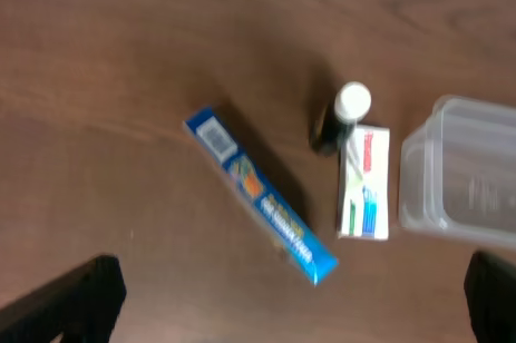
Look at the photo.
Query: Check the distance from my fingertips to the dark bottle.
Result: 0.241 m
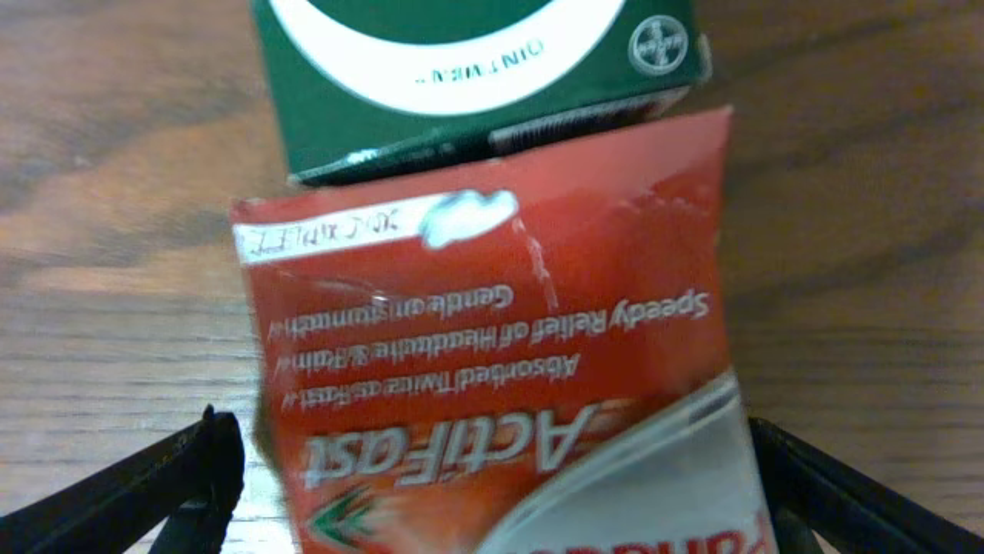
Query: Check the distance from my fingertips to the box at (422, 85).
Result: 0.067 m
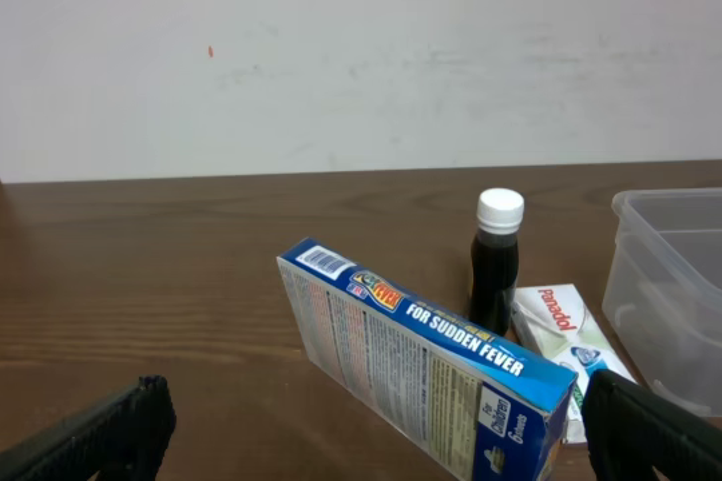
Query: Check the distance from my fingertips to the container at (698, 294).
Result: 0.216 m
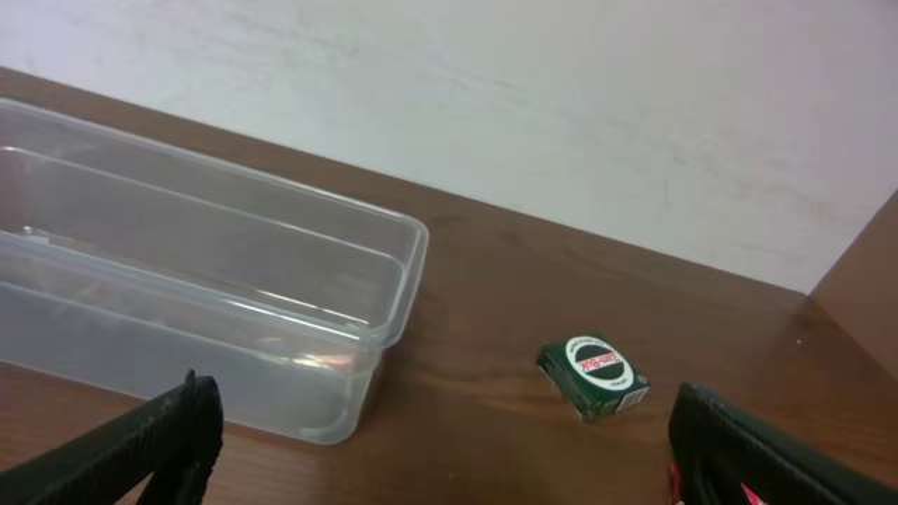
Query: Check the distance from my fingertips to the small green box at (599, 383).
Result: 0.274 m
